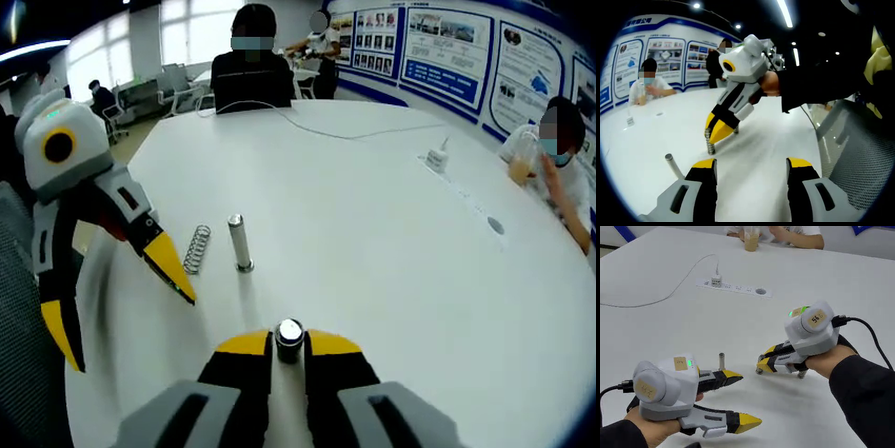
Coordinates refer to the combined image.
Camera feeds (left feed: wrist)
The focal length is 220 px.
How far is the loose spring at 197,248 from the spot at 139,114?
4738 mm
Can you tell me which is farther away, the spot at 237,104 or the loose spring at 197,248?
the spot at 237,104
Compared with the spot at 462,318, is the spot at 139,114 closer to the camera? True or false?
false
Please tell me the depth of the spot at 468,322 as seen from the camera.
153 mm
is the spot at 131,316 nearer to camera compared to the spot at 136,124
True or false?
true
